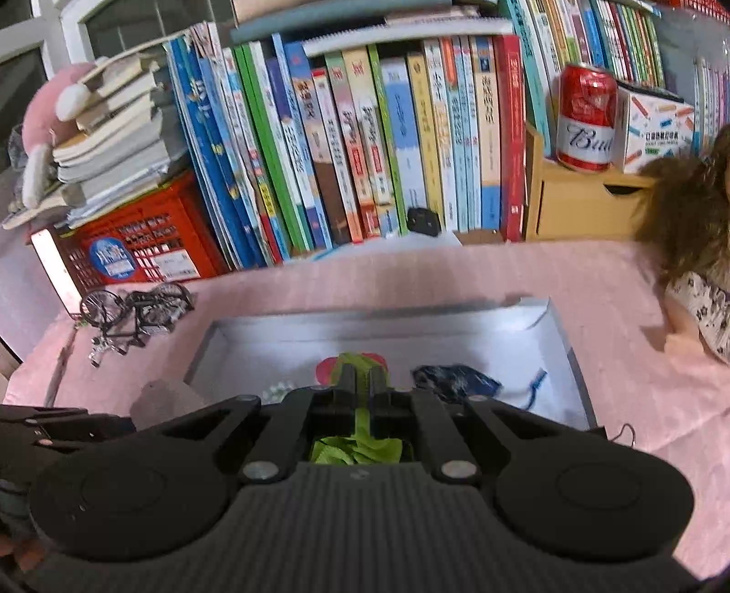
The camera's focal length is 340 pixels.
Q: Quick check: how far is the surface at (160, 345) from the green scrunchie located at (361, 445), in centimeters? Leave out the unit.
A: 30.5
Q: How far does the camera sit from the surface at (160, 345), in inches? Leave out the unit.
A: 13.0
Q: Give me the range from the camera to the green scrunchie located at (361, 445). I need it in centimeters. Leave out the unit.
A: 12.2
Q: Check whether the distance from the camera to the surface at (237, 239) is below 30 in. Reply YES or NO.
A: YES.
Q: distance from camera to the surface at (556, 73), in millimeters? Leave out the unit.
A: 263
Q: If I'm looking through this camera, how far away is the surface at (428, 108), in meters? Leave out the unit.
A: 0.313
